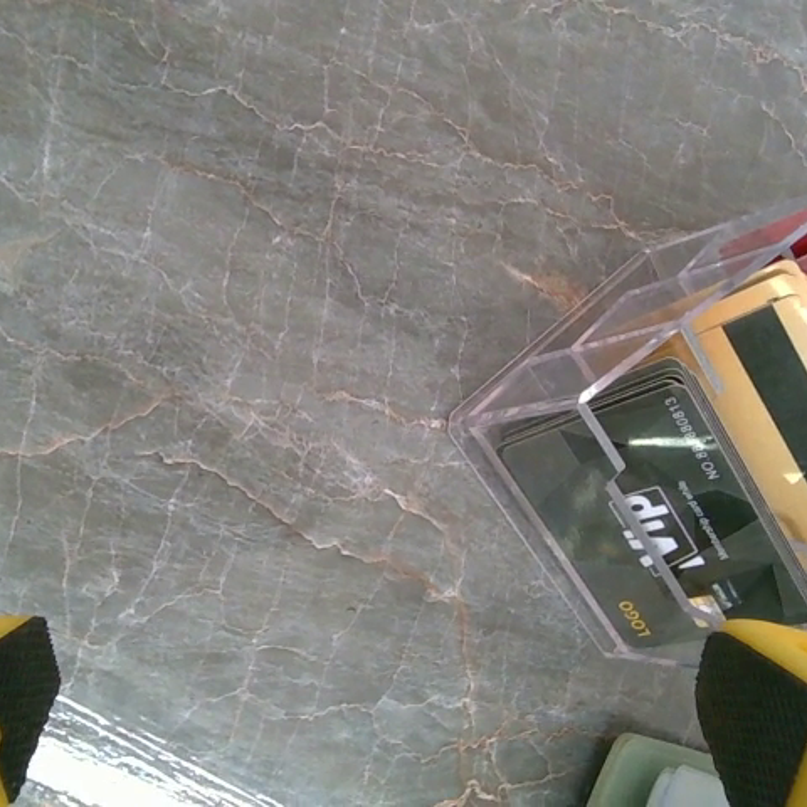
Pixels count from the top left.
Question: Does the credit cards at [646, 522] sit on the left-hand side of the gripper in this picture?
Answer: No.

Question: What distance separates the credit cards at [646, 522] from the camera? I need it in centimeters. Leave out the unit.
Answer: 19.0

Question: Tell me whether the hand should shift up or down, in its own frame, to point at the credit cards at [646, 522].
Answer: down

